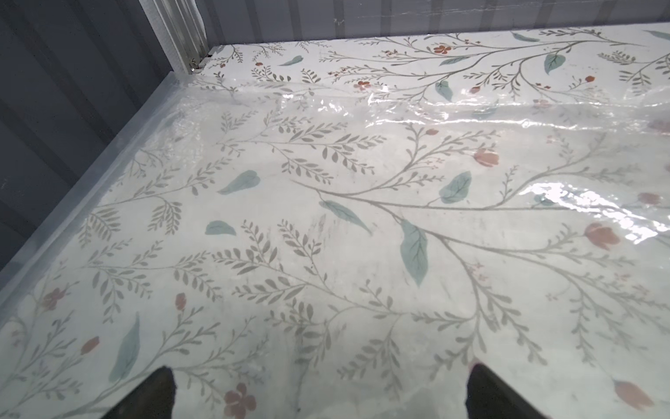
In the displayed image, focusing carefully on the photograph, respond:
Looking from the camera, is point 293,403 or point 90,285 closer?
point 293,403

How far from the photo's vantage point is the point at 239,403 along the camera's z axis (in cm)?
13.1

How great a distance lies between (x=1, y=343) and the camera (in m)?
0.15

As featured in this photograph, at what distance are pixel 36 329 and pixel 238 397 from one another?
132 millimetres

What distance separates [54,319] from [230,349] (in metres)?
0.11

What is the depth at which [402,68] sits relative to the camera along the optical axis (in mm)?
287

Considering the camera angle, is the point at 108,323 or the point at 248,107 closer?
the point at 108,323

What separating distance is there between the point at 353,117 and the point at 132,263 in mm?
190

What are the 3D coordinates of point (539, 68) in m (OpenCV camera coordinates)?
(0.173, -0.113, 0.263)

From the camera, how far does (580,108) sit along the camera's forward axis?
22.8 cm

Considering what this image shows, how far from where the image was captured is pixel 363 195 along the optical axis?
0.20 meters

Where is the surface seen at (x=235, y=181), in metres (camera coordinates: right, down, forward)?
(-0.075, -0.020, 0.217)

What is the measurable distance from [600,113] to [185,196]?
0.30 metres

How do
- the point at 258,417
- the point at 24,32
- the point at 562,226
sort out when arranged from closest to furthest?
the point at 258,417 → the point at 562,226 → the point at 24,32

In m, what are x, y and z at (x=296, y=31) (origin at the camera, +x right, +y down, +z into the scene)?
(-0.052, -0.219, 0.388)

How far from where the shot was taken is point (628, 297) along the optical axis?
147 millimetres

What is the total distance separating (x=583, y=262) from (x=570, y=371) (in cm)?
5.5

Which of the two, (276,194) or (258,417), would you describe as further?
(276,194)

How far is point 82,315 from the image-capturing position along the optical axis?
0.16 meters

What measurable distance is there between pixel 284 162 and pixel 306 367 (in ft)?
0.45

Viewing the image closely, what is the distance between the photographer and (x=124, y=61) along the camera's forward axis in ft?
1.05

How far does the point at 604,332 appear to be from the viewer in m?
0.14

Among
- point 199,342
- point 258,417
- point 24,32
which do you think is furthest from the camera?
point 24,32
